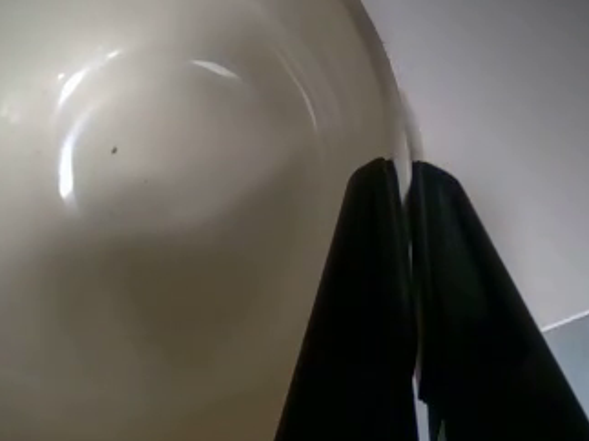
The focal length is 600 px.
Question: Give the depth of point [445, 2] relative to the camera. [centimetres]
Answer: 21.9

Question: distance point [588, 303] and point [112, 405]
[centimetres]
Answer: 14.1

Question: depth of point [301, 226]
[centimetres]
Answer: 16.7

Question: Distance of point [509, 41] from the lens? [centimetres]
Answer: 20.5

